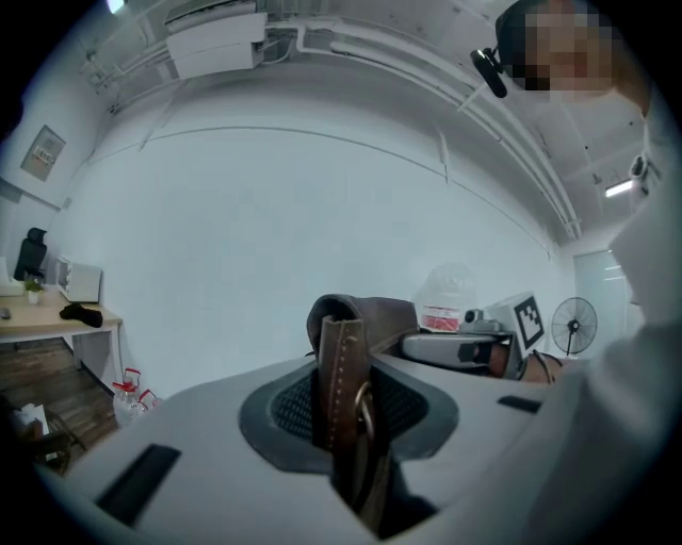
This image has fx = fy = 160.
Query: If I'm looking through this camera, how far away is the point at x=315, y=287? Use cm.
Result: ~74.3 centimeters
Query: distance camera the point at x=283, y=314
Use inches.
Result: ~27.5 inches
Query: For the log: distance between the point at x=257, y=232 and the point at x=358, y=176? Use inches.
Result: ~25.8 inches
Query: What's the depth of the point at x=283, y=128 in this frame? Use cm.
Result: ~83.2 centimeters
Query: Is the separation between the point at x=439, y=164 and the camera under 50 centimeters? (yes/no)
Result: No
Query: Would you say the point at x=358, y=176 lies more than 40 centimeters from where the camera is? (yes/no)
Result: Yes
